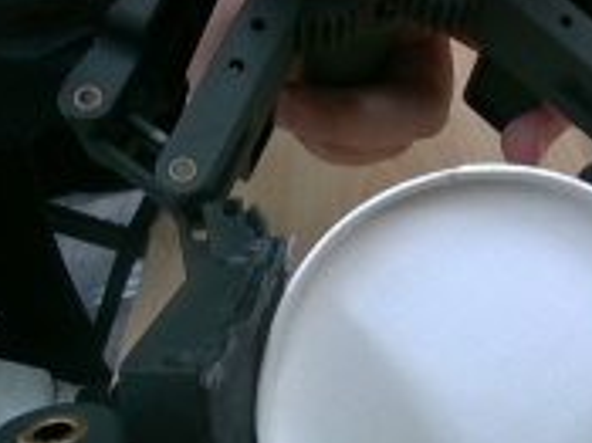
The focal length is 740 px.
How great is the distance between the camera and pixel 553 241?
0.080 m

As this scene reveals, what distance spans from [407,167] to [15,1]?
18.3cm

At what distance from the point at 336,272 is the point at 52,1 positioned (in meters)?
0.248

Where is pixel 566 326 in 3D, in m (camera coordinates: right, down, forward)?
(0.030, 0.012, 0.078)

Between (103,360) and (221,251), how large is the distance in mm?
369

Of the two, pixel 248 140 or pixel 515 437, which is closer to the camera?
pixel 515 437

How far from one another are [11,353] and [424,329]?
0.401m

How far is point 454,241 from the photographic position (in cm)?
8.2

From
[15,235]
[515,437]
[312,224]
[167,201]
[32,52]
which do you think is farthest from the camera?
[15,235]

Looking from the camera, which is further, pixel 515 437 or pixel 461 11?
pixel 461 11

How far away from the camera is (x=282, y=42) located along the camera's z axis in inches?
5.84

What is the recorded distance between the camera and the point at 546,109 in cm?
16.9

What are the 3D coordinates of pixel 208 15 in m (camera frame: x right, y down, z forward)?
(-0.018, -0.044, 0.163)

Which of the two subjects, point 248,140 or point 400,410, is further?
point 248,140

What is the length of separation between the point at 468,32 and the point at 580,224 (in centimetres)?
9.3

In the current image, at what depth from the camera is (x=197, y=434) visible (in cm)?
7.0

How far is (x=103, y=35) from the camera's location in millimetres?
148

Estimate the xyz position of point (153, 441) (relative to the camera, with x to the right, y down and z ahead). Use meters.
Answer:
(-0.013, 0.021, 0.072)

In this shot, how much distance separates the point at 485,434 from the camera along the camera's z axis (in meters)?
0.078

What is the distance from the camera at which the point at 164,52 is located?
15.2 centimetres

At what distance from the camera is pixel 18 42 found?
31.0 centimetres

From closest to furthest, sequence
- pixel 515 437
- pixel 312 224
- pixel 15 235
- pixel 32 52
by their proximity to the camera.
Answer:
1. pixel 515 437
2. pixel 32 52
3. pixel 312 224
4. pixel 15 235

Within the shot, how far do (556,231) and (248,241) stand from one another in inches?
2.62
